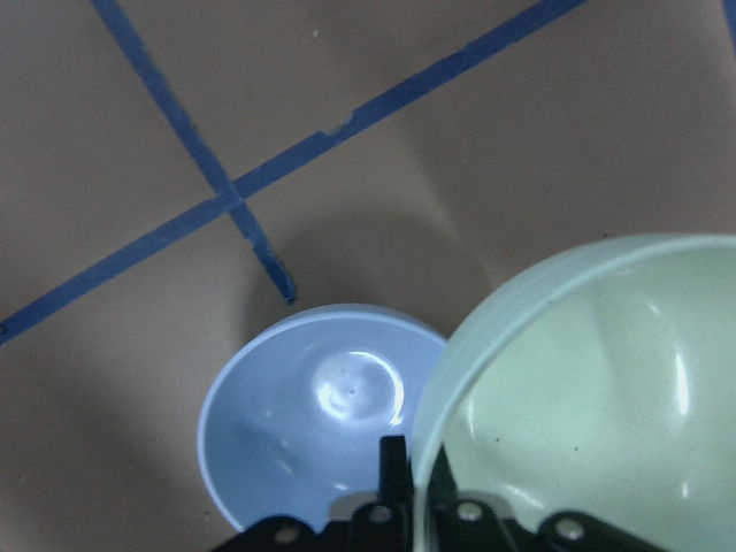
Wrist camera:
Is the gap between the camera and point [9, 190] smaller than 10 cm? Answer yes or no.
No.
Distance, point [391, 240] to point [545, 215]?
About 7.7 cm.
Need to know if point [539, 298] is further from the camera than point [545, 215]. Answer yes or no.
No.
How much farther from the camera is point [391, 240] than point [606, 251]?
About 11.4 cm.
Camera distance of point [106, 299]?
About 27.0 cm.
Find the depth of point [8, 131].
About 24.4 cm.
What distance separates point [106, 299] from point [539, 298]?
About 22.0 cm.
Based on this photo, what's the distance between point [8, 131] and point [606, 251]?
About 25.8 cm.
